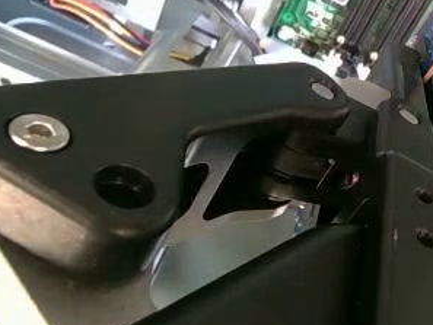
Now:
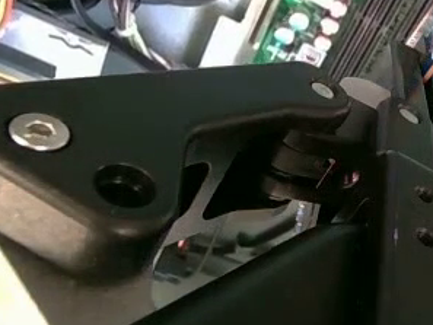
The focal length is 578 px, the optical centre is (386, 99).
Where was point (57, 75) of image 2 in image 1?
[128, 1]
